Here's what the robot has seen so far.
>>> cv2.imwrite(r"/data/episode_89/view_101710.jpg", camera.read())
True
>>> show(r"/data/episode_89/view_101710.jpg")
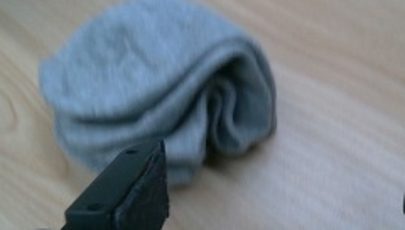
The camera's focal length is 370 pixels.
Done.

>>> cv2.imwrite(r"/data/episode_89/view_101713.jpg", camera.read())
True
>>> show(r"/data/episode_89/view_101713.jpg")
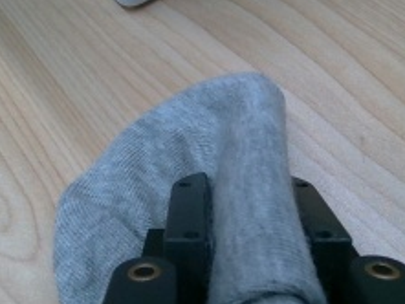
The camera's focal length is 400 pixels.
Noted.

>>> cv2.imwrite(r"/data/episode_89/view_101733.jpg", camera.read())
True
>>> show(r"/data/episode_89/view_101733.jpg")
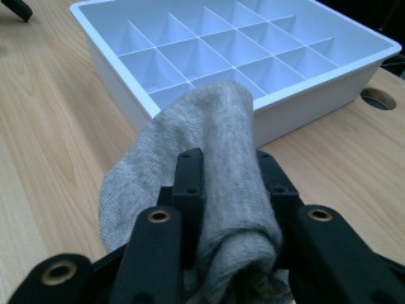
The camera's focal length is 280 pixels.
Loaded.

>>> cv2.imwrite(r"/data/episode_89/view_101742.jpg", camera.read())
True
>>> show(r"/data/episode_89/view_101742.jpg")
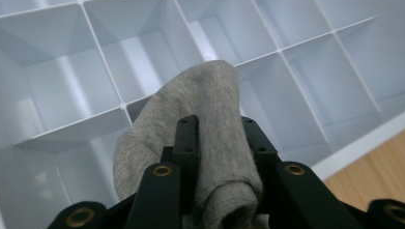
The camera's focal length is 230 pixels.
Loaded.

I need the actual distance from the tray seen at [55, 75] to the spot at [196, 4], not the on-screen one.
13.4cm
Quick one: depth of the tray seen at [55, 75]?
17.6cm
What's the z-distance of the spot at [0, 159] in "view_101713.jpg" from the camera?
13.3cm
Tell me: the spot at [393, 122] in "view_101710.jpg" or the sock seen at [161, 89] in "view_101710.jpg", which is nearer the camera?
the sock seen at [161, 89] in "view_101710.jpg"
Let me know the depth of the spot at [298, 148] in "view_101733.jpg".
30.8cm
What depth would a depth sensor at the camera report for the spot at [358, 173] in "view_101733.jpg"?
29.3cm
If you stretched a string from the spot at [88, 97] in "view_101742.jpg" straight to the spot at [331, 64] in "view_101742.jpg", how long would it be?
21.2cm
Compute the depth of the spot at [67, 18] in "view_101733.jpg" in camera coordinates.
45.1cm
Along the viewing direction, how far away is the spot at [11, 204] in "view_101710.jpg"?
15.2cm
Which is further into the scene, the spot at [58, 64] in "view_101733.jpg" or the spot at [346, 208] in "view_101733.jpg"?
the spot at [58, 64] in "view_101733.jpg"
